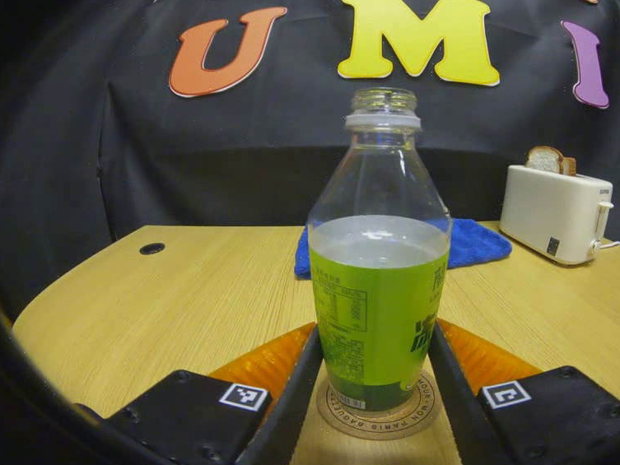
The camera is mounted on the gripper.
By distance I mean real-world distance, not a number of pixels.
dist the spot at (x=305, y=390) to the spot at (x=512, y=310)? Answer: around 0.234 meters
Is the spot at (x=452, y=378) in front of the spot at (x=266, y=223), as seen from the camera? Answer: yes
Which sits closer to the camera, the spot at (x=266, y=54) or the spot at (x=305, y=390), in this frame? Answer: the spot at (x=305, y=390)
Which of the spot at (x=309, y=168) and the spot at (x=512, y=310) is at the greater distance from the camera? Answer: the spot at (x=309, y=168)
Is the separation between the spot at (x=479, y=292) and the camera under 0.15 meters? Answer: no
Not the pixel distance, the real one: how far is the spot at (x=309, y=168) from the spot at (x=452, y=378)? Answer: around 0.430 meters
